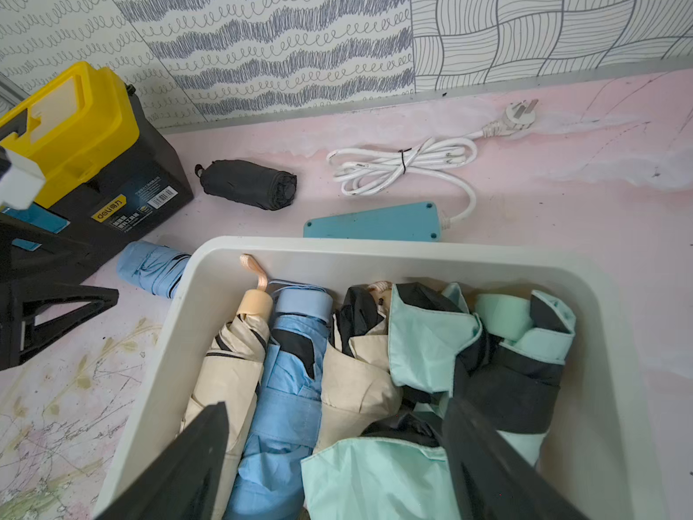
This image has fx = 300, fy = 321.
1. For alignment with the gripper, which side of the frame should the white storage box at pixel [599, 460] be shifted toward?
left
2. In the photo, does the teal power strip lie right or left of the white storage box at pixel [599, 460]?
left
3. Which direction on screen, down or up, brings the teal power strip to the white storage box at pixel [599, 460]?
down
